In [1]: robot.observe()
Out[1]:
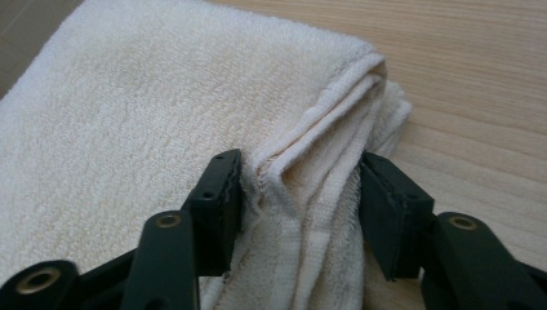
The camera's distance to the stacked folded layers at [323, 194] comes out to 8.4 centimetres.
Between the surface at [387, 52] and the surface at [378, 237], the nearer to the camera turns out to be the surface at [378, 237].
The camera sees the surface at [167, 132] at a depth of 8.9 centimetres.
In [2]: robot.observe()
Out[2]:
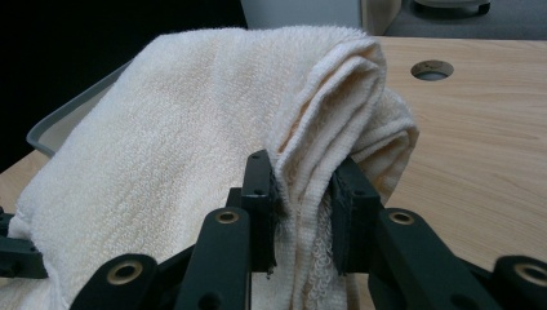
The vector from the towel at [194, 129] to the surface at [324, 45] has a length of 8.1 centimetres.
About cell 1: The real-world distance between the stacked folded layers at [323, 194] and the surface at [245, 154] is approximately 2.6 centimetres.
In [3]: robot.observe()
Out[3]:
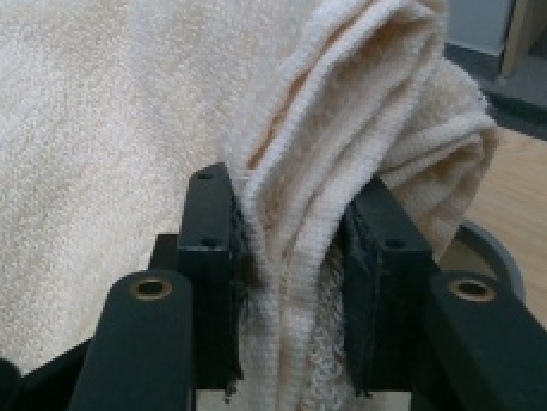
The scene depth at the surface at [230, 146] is 10.9 centimetres.
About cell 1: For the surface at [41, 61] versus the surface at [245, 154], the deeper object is the surface at [41, 61].
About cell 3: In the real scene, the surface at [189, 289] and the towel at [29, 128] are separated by 10.6 centimetres, point to point.
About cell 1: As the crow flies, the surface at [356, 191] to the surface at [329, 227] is 1.4 centimetres.
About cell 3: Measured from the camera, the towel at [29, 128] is 15.0 centimetres away.
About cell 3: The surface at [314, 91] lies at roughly 8.9 centimetres from the camera.
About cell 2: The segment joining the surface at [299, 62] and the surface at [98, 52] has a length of 118.3 centimetres.
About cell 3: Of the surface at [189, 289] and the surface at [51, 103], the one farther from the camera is the surface at [51, 103].
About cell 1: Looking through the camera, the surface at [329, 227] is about 8.4 centimetres away.
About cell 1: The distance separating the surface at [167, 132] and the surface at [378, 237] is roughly 7.0 centimetres.
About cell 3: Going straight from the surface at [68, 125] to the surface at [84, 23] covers 3.5 centimetres.
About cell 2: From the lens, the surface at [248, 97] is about 12.4 centimetres away.
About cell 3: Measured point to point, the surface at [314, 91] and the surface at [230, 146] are 2.6 centimetres apart.
